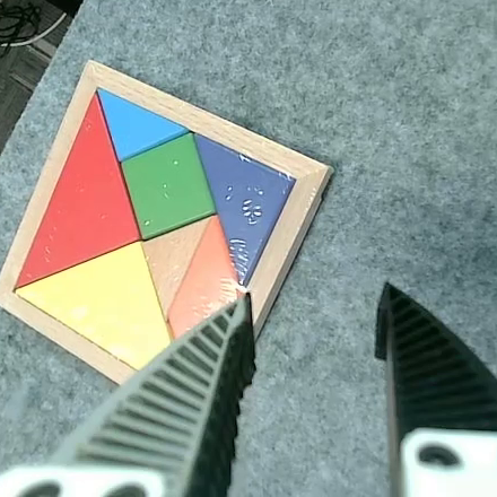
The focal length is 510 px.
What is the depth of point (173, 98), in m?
0.207
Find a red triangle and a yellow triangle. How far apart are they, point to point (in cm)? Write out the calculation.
Red triangle: at (88, 220), depth ≈ 21.6 cm
Yellow triangle: at (103, 298), depth ≈ 21.5 cm
Offset in the image plane ≈ 3.3 cm
Depth offset = 21.6 - 21.5 = 0.1 cm
Total distance = √(offset in the image plane² + depth offset²) = √(3.3² + 0.1²) = 3.3 cm
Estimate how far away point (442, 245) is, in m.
0.188
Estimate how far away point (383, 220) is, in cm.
19.3
